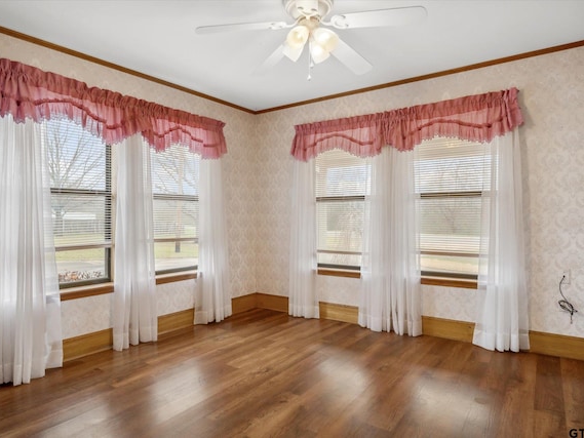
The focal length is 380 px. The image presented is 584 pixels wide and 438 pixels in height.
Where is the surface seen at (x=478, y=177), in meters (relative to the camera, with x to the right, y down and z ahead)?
(1.85, -0.41, 3.73)

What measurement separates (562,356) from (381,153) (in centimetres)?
253

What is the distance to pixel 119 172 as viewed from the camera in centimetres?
359

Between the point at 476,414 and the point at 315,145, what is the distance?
3.26 meters

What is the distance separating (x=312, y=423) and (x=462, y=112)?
10.2ft

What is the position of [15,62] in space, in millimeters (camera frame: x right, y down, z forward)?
(-2141, -1218, 2895)

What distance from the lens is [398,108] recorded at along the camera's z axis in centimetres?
414

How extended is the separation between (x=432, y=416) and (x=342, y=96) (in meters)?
3.49

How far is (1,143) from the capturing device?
280 cm

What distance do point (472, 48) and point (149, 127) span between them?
3138 millimetres

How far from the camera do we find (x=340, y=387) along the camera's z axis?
274 cm

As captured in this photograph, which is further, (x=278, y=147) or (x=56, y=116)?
(x=278, y=147)

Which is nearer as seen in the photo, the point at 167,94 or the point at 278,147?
the point at 167,94

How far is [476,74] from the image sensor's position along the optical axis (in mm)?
3700

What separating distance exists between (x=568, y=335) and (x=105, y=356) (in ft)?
13.4

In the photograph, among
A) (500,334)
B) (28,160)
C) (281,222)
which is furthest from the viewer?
(281,222)

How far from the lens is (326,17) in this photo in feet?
9.16

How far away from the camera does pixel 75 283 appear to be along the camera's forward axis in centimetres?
342

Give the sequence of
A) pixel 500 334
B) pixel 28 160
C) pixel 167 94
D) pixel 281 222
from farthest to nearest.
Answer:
pixel 281 222 > pixel 167 94 > pixel 500 334 > pixel 28 160

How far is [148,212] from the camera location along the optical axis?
12.4ft

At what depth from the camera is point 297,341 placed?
379 cm

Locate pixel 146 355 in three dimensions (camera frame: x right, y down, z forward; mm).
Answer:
(-1316, 1232, 3380)

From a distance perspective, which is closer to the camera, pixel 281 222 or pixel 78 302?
pixel 78 302
